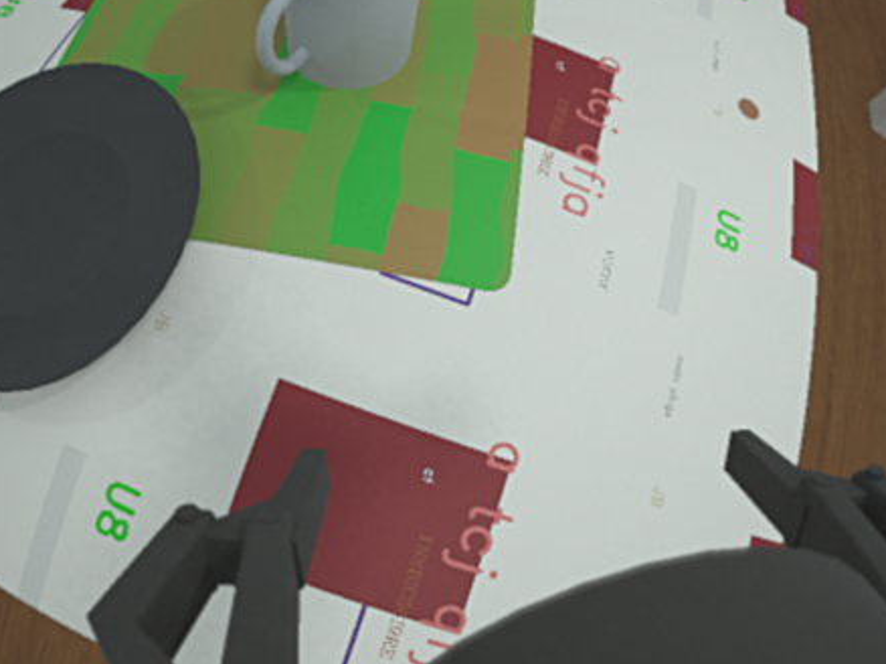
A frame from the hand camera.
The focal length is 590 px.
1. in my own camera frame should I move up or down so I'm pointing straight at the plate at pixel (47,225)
Up.
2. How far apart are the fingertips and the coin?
44.5 centimetres.
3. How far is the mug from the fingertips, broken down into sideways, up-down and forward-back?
7.3 centimetres left, 14.8 centimetres up and 24.4 centimetres forward.
